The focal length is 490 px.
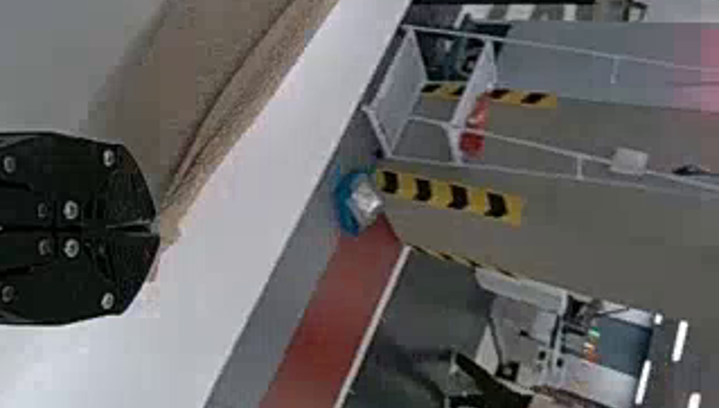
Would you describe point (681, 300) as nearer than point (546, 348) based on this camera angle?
Yes

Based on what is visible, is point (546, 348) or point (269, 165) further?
point (546, 348)

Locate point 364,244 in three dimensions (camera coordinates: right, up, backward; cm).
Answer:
(1.9, -24.2, -291.2)

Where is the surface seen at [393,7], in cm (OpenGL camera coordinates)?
(5.4, 32.8, -84.0)

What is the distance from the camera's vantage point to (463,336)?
5.74m

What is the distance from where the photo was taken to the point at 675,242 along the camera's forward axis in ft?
6.68

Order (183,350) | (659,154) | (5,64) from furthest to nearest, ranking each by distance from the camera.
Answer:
1. (659,154)
2. (183,350)
3. (5,64)

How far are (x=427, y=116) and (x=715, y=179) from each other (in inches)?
52.17

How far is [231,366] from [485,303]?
488.9 cm

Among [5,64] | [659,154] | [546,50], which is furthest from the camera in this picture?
[546,50]

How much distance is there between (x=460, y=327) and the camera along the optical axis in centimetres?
548.6

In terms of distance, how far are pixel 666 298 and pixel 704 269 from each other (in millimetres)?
398

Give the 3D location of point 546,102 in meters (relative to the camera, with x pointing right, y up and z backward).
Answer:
(0.942, 0.513, -2.589)

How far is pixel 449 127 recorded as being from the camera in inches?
87.28

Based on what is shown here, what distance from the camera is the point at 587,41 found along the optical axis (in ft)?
9.14

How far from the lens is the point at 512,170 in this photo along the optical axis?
2312 mm

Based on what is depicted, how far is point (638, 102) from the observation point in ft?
8.01

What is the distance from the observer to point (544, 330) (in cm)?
811.2

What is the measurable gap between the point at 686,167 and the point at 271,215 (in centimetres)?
204.6

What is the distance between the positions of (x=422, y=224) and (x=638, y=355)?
11.14 m

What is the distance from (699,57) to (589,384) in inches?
447.87

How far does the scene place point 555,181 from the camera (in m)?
2.33

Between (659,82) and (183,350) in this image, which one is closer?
(183,350)
